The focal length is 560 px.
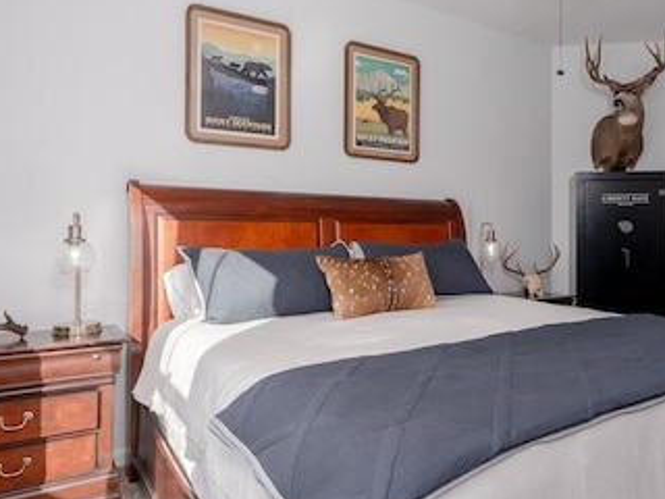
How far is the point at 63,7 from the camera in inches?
113

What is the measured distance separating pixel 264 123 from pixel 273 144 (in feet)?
0.42

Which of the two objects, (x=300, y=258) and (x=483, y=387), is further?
(x=300, y=258)

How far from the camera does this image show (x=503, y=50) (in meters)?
4.23

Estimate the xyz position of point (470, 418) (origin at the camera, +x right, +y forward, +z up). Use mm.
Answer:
(295, 1137, -353)

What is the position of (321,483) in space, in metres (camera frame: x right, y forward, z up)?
(-0.01, 1.05, -0.43)

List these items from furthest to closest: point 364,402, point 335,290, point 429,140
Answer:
point 429,140 > point 335,290 > point 364,402

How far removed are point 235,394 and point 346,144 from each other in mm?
2287

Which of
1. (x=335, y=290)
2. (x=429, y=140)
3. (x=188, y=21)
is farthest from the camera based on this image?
(x=429, y=140)

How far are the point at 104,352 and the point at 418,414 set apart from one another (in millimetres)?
1722

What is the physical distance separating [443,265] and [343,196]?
772mm

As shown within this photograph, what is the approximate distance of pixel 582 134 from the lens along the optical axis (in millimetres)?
4405

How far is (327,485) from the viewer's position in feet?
3.40

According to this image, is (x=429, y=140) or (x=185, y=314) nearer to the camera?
(x=185, y=314)

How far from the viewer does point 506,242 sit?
4289 mm

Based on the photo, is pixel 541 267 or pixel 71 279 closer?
pixel 71 279

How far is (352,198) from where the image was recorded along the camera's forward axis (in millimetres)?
3444

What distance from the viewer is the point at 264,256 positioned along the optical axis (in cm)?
276

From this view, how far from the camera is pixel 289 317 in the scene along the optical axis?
258 centimetres

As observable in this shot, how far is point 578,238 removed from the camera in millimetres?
4180

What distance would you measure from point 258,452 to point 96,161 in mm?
2127

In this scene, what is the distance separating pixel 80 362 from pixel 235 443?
1323 mm

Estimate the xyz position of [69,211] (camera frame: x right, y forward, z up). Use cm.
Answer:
(-122, 289, 19)
